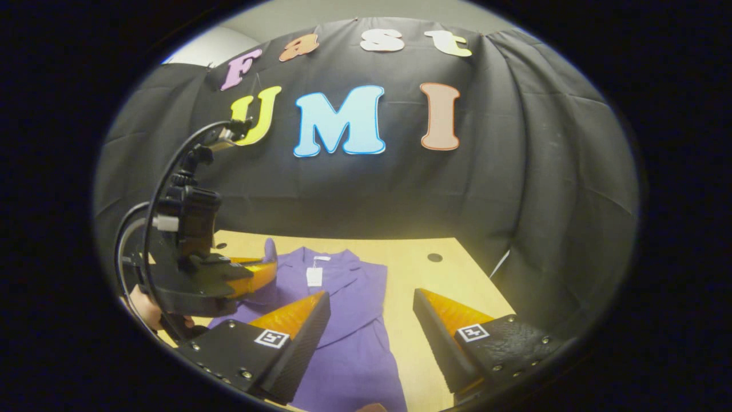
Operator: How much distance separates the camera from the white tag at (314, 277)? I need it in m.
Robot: About 0.478 m.
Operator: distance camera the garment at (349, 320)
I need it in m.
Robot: About 0.319 m.
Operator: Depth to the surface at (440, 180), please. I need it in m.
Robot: About 0.646 m.
